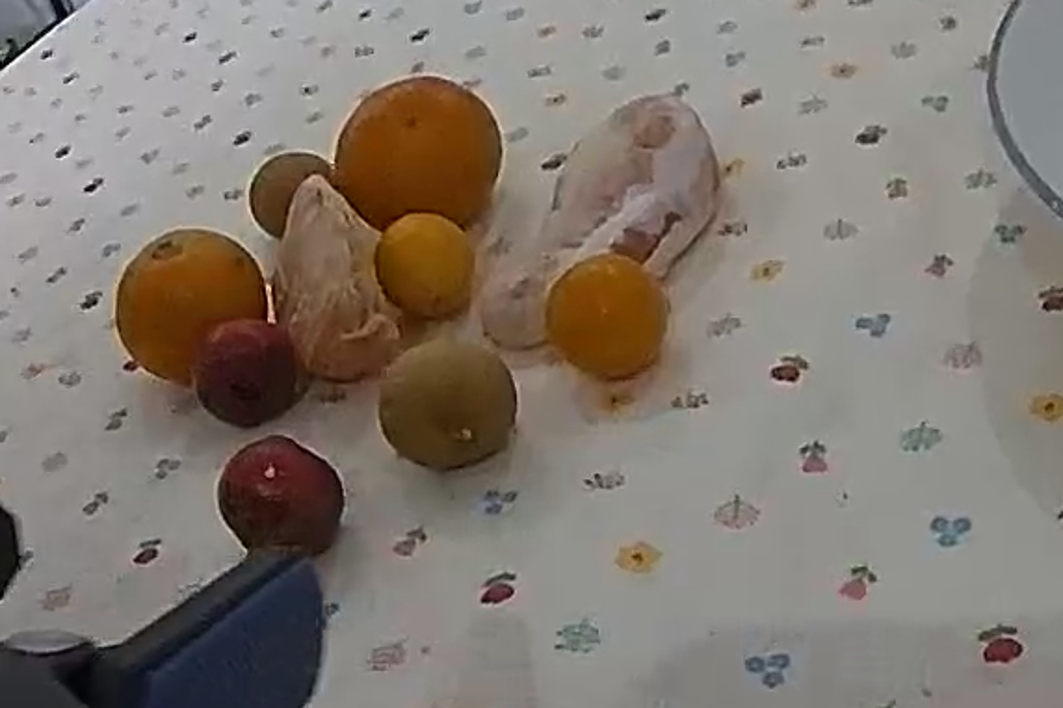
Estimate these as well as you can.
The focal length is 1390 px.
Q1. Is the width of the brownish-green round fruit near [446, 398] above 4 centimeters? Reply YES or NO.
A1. NO

